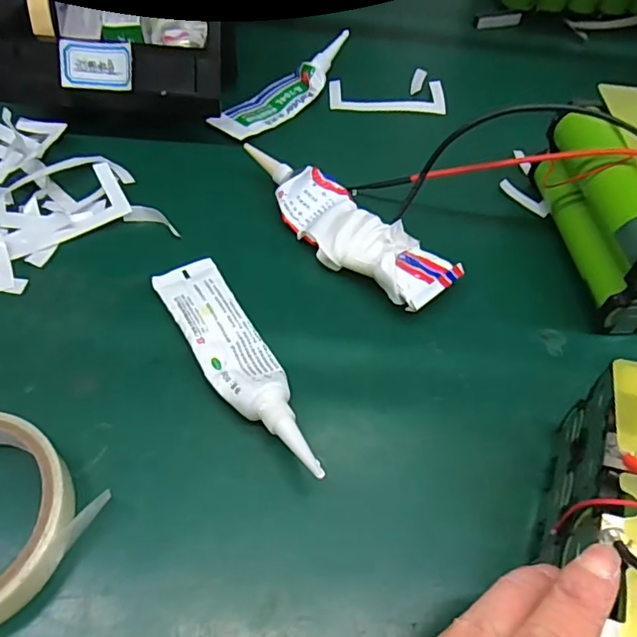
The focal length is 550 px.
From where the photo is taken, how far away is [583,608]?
6.52 inches

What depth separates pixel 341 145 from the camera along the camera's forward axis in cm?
43.3

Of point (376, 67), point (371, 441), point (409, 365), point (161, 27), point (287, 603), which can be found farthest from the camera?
point (376, 67)

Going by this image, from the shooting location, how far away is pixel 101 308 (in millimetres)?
318

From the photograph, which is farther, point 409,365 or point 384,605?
point 409,365

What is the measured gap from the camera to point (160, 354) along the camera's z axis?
29.9 cm

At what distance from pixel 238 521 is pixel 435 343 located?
150mm

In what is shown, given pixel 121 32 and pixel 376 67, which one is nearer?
pixel 121 32

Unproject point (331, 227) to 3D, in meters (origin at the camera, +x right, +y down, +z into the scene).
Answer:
(0.008, -0.057, 0.341)

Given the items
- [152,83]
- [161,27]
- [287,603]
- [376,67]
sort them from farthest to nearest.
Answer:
[376,67]
[161,27]
[152,83]
[287,603]

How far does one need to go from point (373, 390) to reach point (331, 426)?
3.3 centimetres

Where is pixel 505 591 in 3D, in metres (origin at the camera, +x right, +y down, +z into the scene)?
(0.064, 0.094, 0.187)

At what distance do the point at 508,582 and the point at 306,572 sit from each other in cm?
9.1

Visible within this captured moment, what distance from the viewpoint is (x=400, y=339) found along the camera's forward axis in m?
0.321

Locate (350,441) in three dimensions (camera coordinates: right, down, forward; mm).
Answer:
(16, 63, 280)

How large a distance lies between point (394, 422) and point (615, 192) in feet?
0.613

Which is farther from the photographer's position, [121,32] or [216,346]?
[121,32]

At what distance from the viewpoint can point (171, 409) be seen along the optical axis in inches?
11.01

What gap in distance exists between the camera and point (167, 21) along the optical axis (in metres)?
0.443

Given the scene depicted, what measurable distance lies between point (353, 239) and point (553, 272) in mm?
139

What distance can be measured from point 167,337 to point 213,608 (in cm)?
14.0

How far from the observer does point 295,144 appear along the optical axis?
0.426 metres

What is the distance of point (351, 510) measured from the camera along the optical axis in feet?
0.852
